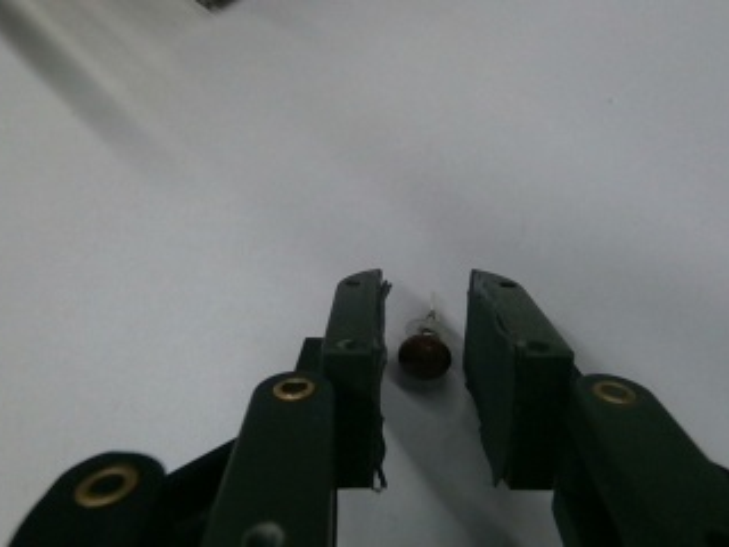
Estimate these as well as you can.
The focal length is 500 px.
In this picture, how far from the camera is the surface at <456, 393>?
[A] 0.156 metres [B] 0.076 metres [C] 0.109 metres [D] 0.224 metres

C

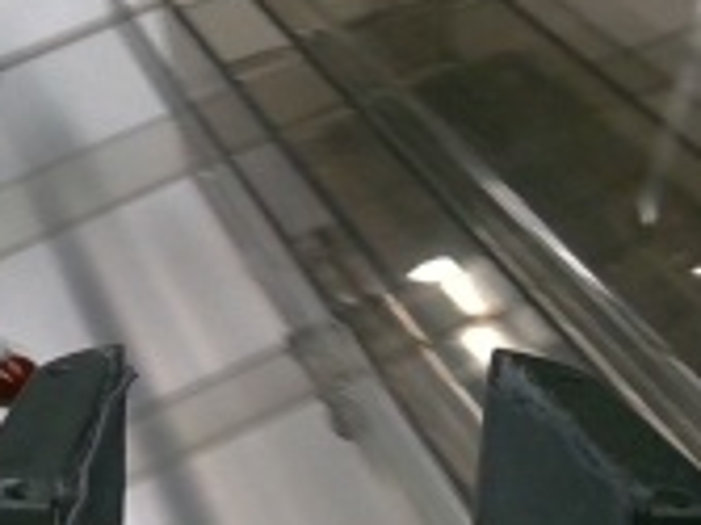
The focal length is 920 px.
In this picture, how far from the camera is the surface at <665, 485>?
[A] 0.035 metres [B] 0.077 metres [C] 0.052 metres [D] 0.024 metres

B

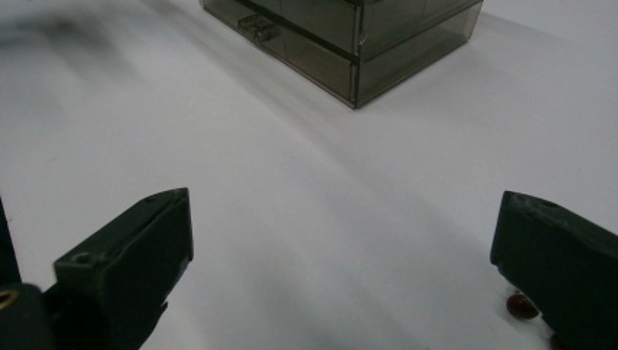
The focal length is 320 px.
In this picture, how far from the camera is the surface at <223, 279>?
[A] 0.151 metres [B] 0.098 metres

A

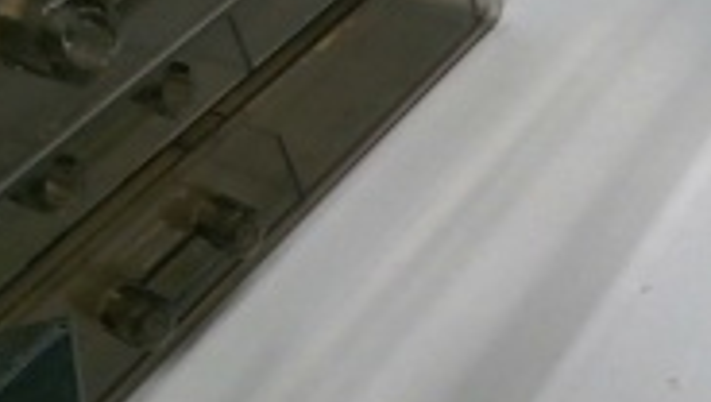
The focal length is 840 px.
In this picture, how far from the camera is the surface at <388, 241>?
[A] 0.059 metres [B] 0.187 metres [C] 0.105 metres

B

